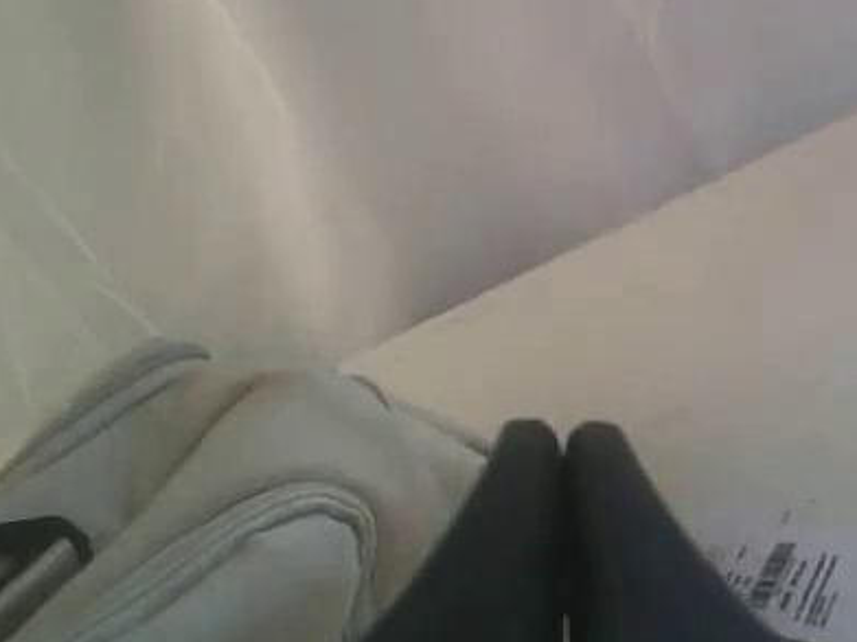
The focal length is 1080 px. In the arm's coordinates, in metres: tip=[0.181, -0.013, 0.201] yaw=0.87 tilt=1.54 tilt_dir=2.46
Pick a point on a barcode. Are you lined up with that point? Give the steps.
Barcode: pixel (770, 570)
Going straight down, the gripper lands: below the image
Offset right in the image ≈ -0.024 m
Offset up in the image ≈ 0.225 m
Image right, in the arm's axes = (cos(yaw), sin(yaw)) = (cos(0.87), sin(0.87)) = (0.645, 0.764)
Image up, in the arm's axes = (-sin(yaw), cos(yaw)) = (-0.764, 0.645)
Move = offset right × image right + offset up × image up = -0.024 × (0.645, 0.764) + 0.225 × (-0.764, 0.645) = (-0.187, 0.127) m
New position = tip + move = (0.181, -0.013) + (-0.187, 0.127) = (-0.006, 0.114) m
Length of the move = √((-0.187)² + 0.127²) = 0.226 m
Lined up (within 0.02 m)? 0.226 ≥ 0.02, so no
